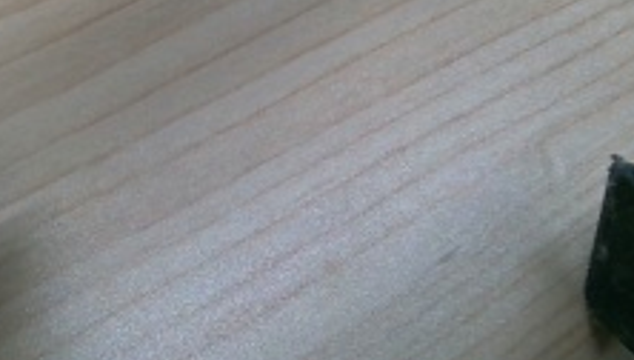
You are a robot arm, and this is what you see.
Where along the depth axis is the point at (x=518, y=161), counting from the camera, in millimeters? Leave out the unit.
111
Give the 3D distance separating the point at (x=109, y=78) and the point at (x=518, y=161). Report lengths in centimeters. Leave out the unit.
7.2
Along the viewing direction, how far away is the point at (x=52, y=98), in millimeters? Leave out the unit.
104
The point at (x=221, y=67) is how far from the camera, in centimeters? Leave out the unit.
11.1
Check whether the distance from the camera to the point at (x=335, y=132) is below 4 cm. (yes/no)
no
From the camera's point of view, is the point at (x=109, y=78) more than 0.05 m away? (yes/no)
yes
